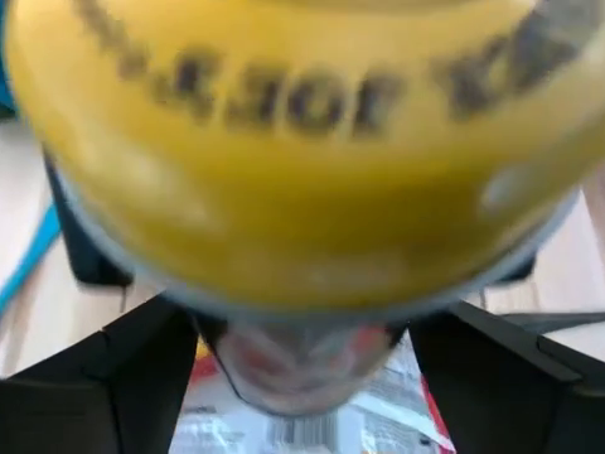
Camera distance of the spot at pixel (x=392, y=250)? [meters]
Maybe 0.046 m.
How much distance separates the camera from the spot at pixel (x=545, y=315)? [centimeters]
26.9 cm or so.
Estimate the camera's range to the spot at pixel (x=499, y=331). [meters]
It's 0.077 m away.
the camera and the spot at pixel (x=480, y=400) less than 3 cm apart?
no
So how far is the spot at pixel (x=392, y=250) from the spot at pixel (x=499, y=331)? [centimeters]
About 4.4 cm.
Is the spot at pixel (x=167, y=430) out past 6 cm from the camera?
yes
